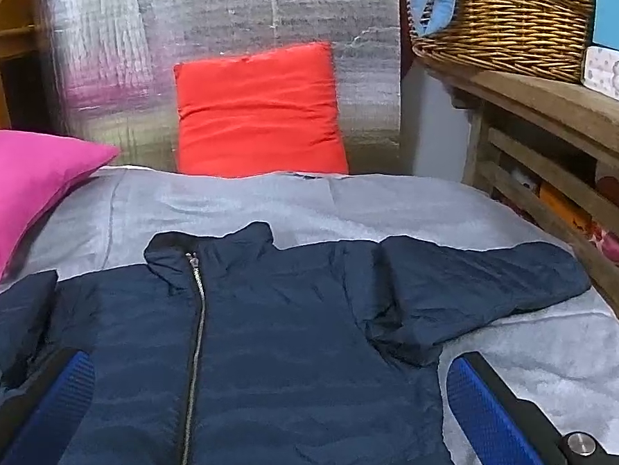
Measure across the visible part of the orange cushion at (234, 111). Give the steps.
True span ≈ 39.5 cm
Edge pixels: (177, 113), (337, 108)
Apparent span = √((337 - 177)² + (113 - 108)²) = 160 px
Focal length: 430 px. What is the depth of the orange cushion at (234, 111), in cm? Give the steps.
Depth = focal length · true span / apparent span = 430 · 39.5 / 160 = 106.2 cm
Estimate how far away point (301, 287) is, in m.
0.520
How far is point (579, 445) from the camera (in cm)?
6.1
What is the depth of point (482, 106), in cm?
105.9
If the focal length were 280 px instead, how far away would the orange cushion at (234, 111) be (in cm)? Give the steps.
Depth = focal length · true span / apparent span = 280 · 39.5 / 160 = 69.1 cm
